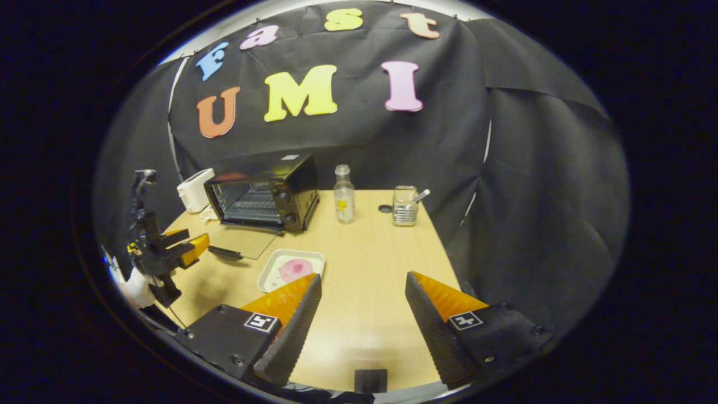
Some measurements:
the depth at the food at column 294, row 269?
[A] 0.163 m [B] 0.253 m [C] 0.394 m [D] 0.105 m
C
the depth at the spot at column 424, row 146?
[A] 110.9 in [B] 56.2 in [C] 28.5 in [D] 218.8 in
C
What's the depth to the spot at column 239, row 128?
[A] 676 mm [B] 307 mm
A
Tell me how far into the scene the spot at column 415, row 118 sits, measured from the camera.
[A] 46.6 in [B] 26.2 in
B
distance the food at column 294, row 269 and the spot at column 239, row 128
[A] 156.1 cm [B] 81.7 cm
B
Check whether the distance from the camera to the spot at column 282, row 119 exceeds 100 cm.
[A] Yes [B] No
B
